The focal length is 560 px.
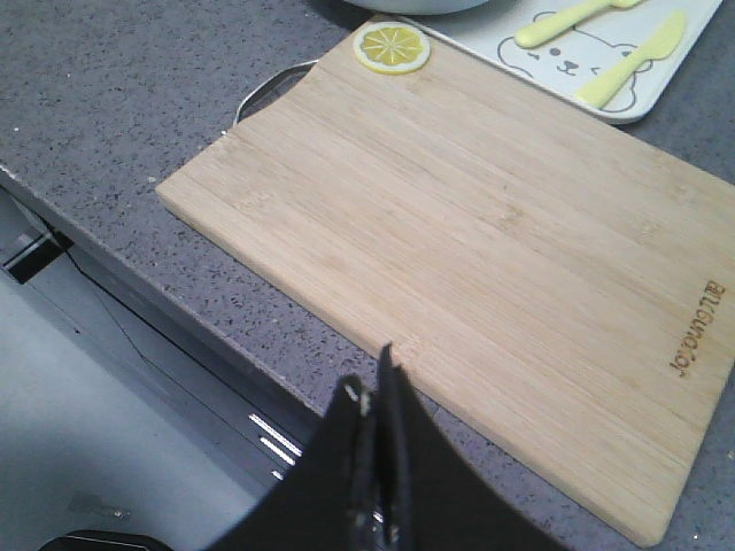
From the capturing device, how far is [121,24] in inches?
18.00

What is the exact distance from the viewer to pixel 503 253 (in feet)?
1.110

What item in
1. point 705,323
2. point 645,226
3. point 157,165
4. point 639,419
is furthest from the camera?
point 157,165

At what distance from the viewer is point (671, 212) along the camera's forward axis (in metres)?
0.361

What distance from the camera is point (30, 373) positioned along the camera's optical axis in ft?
3.668

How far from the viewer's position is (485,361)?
11.87 inches

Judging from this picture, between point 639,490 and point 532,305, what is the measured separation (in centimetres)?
10.3

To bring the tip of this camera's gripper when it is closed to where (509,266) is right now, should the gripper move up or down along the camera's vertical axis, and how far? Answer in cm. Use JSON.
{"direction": "up", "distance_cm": 2.9}

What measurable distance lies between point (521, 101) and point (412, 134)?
0.088m

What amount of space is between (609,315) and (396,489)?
0.908ft

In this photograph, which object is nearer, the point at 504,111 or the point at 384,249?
the point at 384,249

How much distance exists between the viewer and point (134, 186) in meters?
0.371

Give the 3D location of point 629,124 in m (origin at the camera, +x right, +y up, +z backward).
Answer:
(0.199, 0.103, -0.427)

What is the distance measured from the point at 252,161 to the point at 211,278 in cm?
8.2

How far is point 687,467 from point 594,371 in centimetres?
6.0

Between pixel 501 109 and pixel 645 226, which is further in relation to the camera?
pixel 501 109

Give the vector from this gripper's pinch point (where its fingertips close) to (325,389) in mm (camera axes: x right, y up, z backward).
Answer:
(-24, -37, -188)

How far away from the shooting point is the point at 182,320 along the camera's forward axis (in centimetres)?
34.1

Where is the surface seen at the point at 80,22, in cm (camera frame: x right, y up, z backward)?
(-22.6, 19.2, -45.6)

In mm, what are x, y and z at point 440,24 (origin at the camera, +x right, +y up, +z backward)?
(64, 198, -475)

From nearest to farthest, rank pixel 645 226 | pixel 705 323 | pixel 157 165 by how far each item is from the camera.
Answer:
1. pixel 705 323
2. pixel 645 226
3. pixel 157 165

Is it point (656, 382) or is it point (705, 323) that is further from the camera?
point (705, 323)

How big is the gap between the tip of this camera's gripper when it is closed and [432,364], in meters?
0.188

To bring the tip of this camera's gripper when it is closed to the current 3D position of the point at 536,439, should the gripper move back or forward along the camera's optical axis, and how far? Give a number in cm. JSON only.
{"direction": "forward", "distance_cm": 16.5}

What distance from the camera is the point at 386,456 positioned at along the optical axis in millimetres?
91

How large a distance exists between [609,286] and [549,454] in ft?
0.354

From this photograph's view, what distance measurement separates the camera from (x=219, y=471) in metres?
1.033
